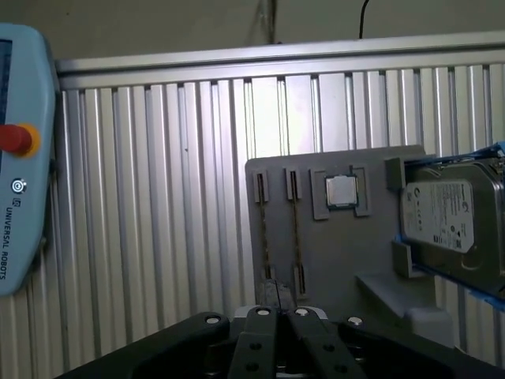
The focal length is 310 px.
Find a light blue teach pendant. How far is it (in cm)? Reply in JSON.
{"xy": [20, 157], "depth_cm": 33.2}
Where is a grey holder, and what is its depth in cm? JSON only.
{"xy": [347, 260], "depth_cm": 35.6}
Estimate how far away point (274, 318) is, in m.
0.109
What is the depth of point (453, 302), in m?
0.361
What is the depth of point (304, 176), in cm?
35.4
